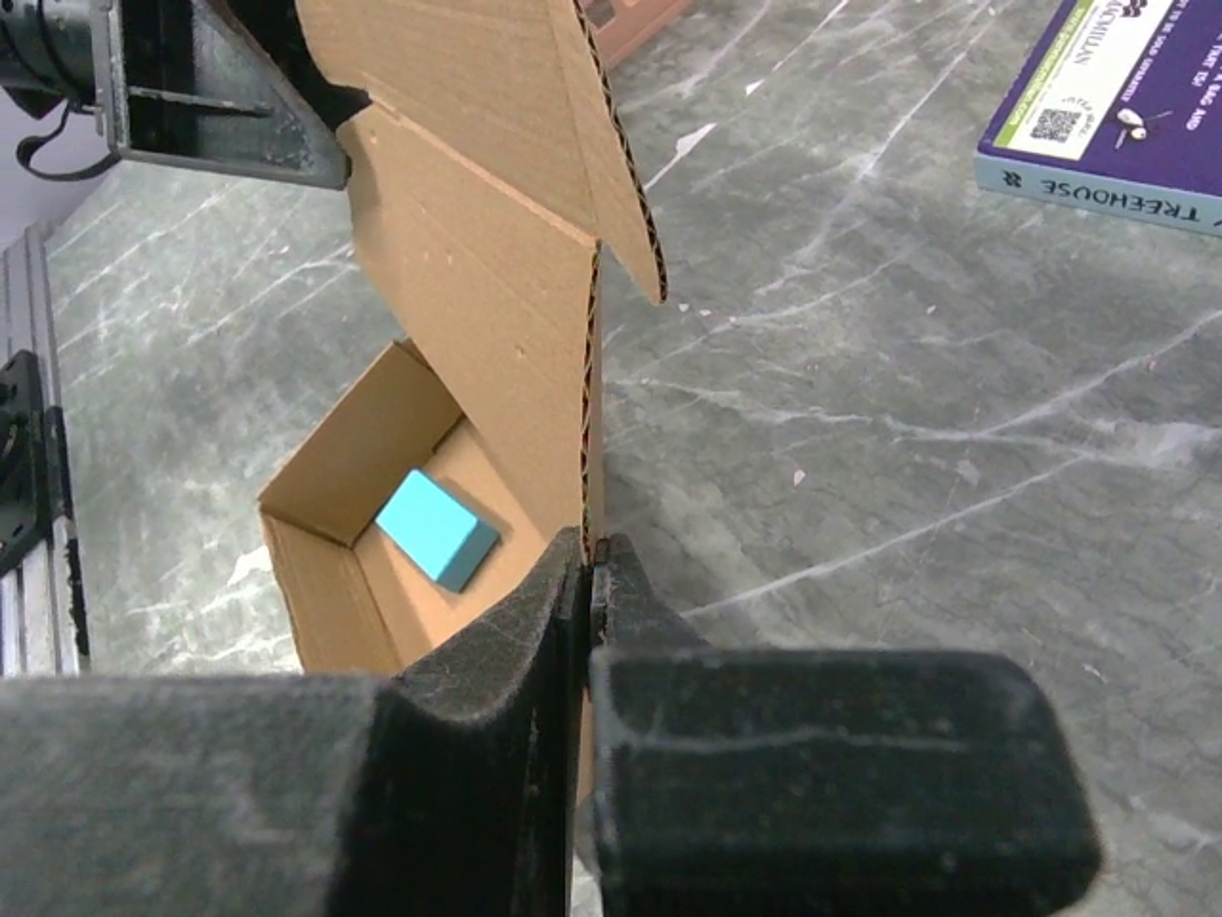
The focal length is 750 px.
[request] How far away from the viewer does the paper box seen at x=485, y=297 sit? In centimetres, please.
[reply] 18.0cm
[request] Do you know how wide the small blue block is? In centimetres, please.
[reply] 2.9cm
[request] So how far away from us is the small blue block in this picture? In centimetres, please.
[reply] 30.2cm
